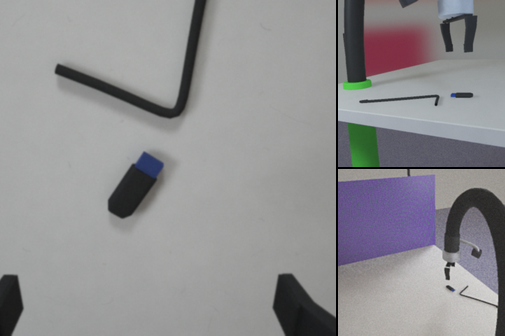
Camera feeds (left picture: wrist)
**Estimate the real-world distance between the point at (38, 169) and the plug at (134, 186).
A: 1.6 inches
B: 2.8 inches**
B

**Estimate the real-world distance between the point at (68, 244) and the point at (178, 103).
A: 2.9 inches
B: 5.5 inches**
B

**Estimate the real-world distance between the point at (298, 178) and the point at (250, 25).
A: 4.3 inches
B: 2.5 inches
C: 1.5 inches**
A

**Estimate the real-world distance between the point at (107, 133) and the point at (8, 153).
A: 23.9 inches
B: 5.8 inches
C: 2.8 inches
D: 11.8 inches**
C

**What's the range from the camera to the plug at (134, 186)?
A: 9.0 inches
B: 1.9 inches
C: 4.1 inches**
A

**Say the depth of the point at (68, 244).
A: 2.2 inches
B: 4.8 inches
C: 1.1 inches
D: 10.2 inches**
D

